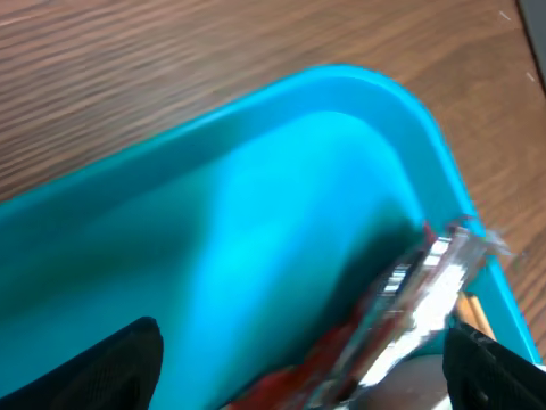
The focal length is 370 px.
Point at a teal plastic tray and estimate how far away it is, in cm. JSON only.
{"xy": [221, 232], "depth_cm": 13.9}
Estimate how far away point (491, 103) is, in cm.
19.0
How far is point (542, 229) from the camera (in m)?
0.20
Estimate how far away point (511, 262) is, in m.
0.19
